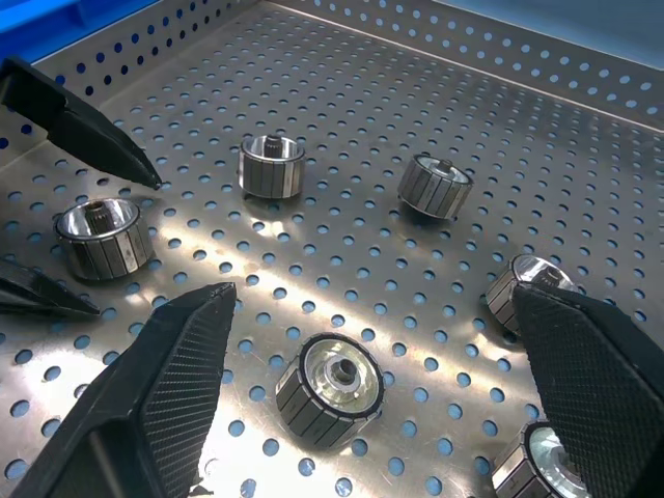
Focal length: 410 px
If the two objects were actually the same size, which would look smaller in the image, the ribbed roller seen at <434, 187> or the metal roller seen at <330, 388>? The ribbed roller
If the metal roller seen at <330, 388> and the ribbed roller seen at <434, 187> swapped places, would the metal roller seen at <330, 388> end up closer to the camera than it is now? No
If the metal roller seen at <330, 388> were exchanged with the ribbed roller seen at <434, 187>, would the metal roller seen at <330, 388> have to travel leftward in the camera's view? No
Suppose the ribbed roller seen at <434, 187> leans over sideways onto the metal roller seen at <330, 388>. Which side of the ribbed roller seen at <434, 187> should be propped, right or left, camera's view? Left
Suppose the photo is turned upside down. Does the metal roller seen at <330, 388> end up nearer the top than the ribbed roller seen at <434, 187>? Yes
